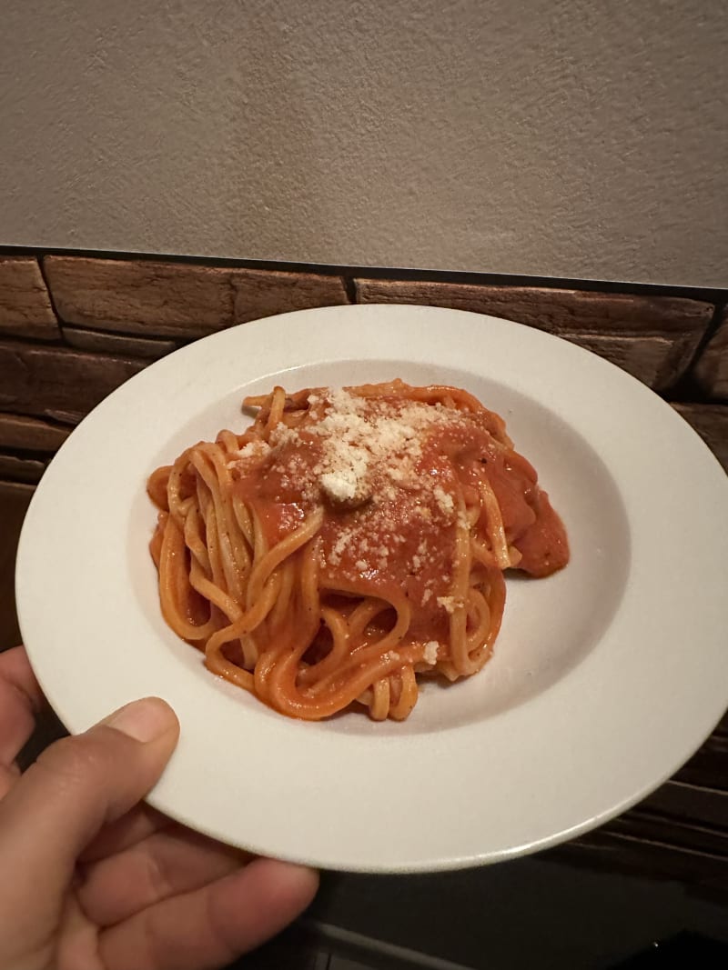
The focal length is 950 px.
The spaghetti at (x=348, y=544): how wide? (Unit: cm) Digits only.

12.5

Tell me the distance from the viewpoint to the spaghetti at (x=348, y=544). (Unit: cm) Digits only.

29.2

